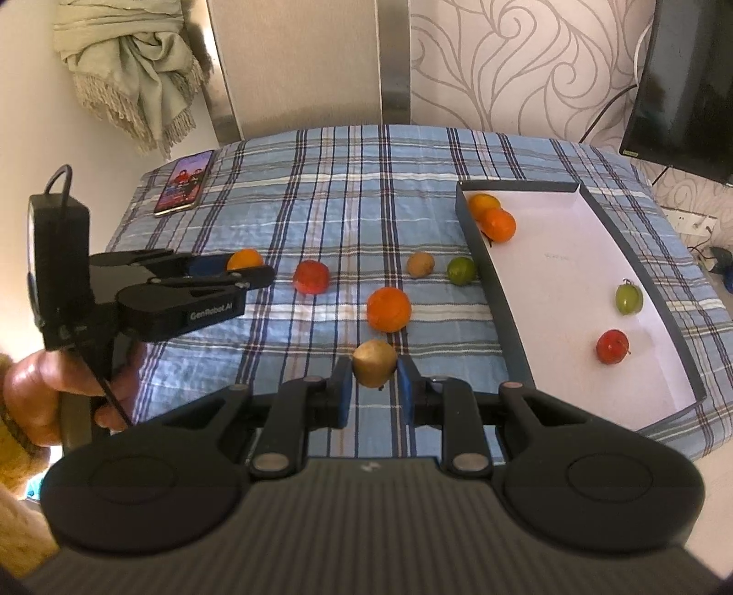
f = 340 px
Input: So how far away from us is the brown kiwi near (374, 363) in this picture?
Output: Approximately 13 centimeters
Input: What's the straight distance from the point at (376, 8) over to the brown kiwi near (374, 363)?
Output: Approximately 55 centimeters
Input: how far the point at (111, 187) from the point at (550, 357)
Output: Approximately 71 centimeters
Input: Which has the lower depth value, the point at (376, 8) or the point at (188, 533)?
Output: The point at (188, 533)
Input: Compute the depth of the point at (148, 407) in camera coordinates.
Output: Approximately 24 centimeters
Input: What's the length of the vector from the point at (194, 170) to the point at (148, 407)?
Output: Approximately 40 centimeters
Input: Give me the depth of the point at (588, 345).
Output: Approximately 26 centimeters
